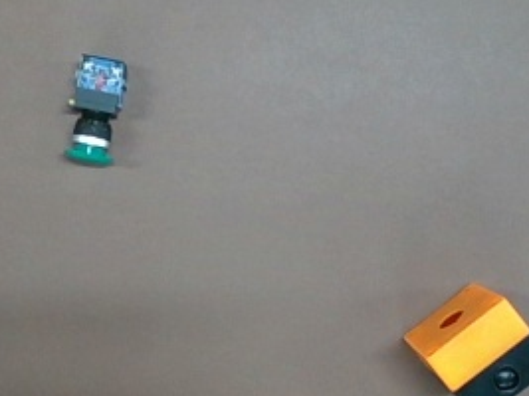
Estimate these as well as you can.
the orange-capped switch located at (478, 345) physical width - 7.1 centimeters.
